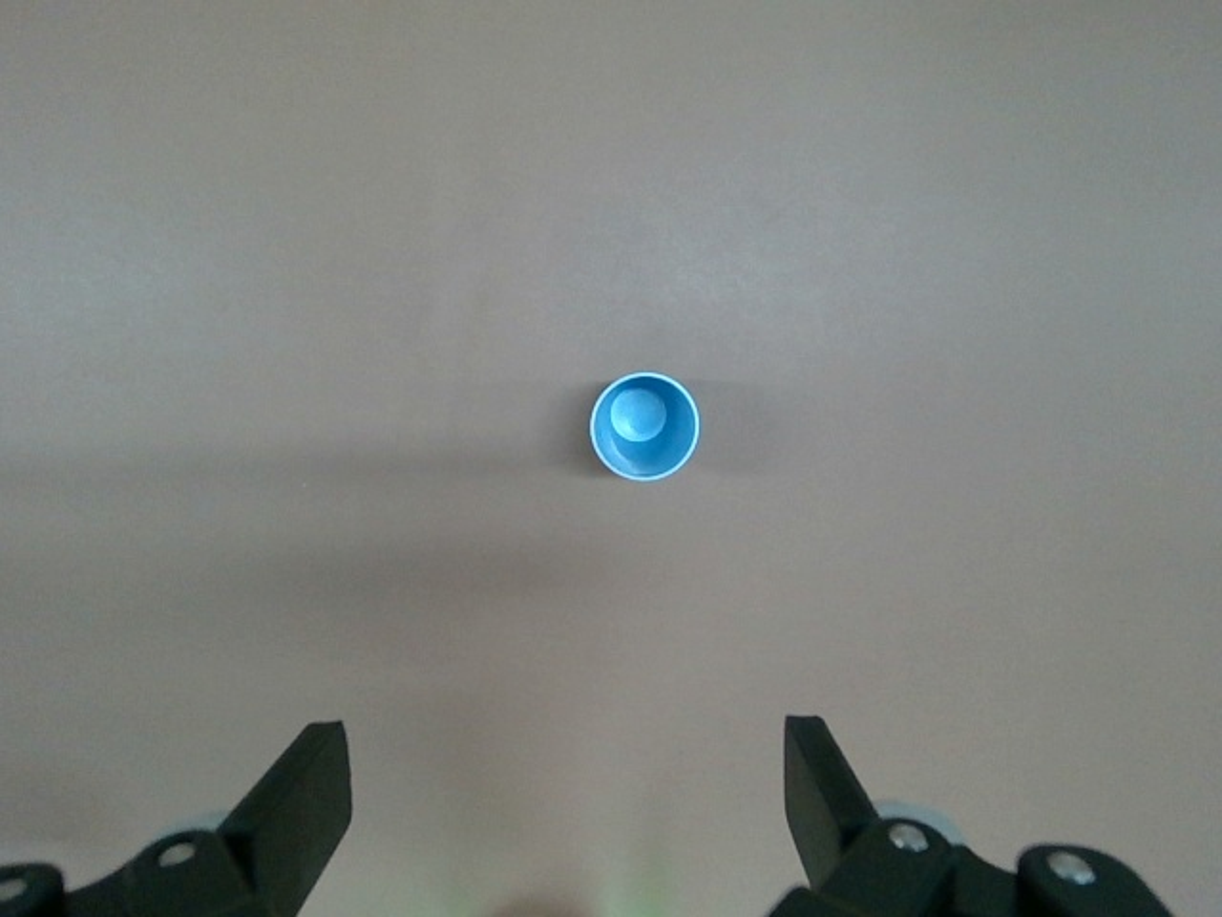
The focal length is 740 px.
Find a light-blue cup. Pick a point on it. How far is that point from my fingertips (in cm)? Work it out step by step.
Where the fingertips would meet: at (567, 730), depth ≈ 16.4 cm
Light-blue cup: at (646, 419), depth ≈ 62.1 cm
Ahead = object depth - fingertip depth = 62.1 - 16.4 = 45.7 cm
Right of the fingertips ≈ 3.6 cm
Down from the fingertips ≈ -9.5 cm
Straight-line distance = √(ahead² + right² + down²) = √(45.7² + 3.6² + (-9.5)²) = 46.8 cm
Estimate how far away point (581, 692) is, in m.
0.680
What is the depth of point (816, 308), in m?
0.626
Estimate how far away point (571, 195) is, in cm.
61.1
